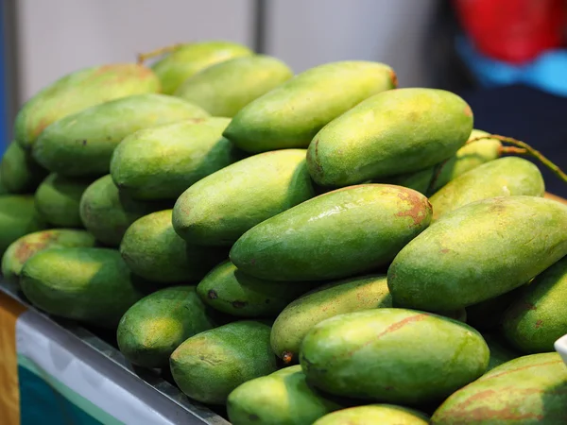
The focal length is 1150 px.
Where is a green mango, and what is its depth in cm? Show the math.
Pixel: (333, 233)
Endpoints: (232, 262), (429, 209)
Span in the image = sqrt((429 - 232)^2 + (262 - 209)^2) = 204 px
Physical span ≈ 15.0 cm
Depth = focal length * physical span / span in the image = 1150 * 15.0 / 204 = 84.6 cm
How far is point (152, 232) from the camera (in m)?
0.951
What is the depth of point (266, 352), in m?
0.878
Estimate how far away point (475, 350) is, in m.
0.787
